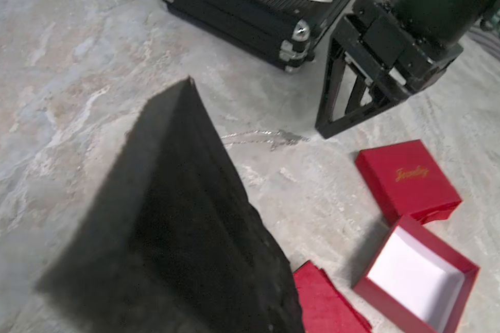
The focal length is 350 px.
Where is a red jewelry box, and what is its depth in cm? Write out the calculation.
Position in the image: (410, 185)
Endpoints: (388, 146), (430, 221)
Size in the image = sqrt((430 - 388)^2 + (221 - 146)^2) = 86 px
Actual size ≈ 8.9 cm
Depth = focal length * actual size / size in the image = 350 * 8.9 / 86 = 36.2 cm
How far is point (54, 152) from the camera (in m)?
0.321
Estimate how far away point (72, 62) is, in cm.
38.4
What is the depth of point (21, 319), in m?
0.247
